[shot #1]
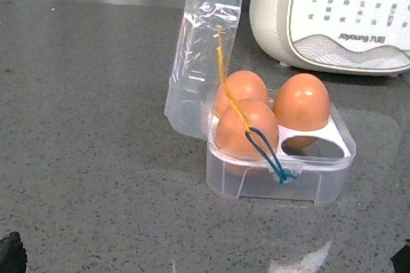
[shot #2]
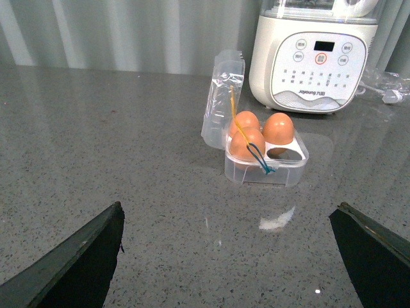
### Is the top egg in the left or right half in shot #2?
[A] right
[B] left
A

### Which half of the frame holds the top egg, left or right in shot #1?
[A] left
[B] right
B

